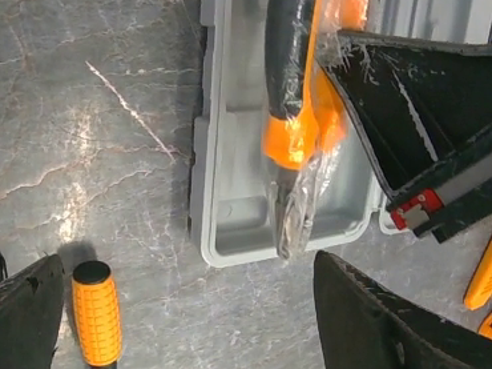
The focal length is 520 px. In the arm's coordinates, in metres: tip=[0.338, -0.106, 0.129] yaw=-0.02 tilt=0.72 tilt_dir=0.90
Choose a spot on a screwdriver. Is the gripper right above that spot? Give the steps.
Screwdriver: pixel (96, 315)
Where the gripper would land: (71, 173)
Error right in the image: about 0.001 m
Error up in the image: about -0.067 m
Image right, in the arm's axes = (cos(yaw), sin(yaw)) = (cos(-0.02), sin(-0.02)) = (1.000, -0.020)
Image up, in the arm's axes = (-sin(yaw), cos(yaw)) = (0.020, 1.000)
Move = error right * image right + error up * image up = 0.001 * (1.000, -0.020) + (-0.067) * (0.020, 1.000) = (0.000, -0.067) m
Target = tip + move = (0.338, -0.106) + (0.000, -0.067) = (0.338, -0.173) m
Distance to move = sqrt(0.000^2 + (-0.067)^2) = 0.067 m
Lined up (within 0.02 m)? 0.067 >= 0.02, so no
